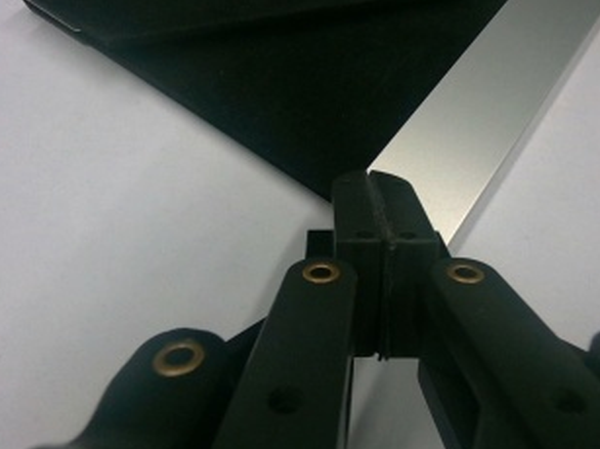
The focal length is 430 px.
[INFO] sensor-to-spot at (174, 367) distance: 0.059 meters
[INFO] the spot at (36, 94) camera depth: 0.137 meters
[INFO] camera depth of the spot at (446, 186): 0.117 meters
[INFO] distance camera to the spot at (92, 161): 0.125 meters
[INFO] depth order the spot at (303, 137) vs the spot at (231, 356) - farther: The spot at (303, 137)
